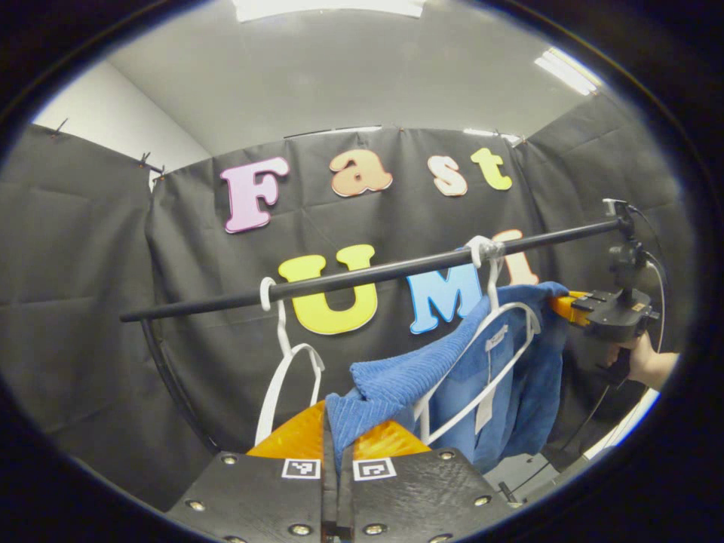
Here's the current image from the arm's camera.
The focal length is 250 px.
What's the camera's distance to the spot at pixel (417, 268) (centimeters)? 26.2
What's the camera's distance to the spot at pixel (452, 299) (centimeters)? 95.2
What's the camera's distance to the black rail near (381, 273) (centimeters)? 25.9
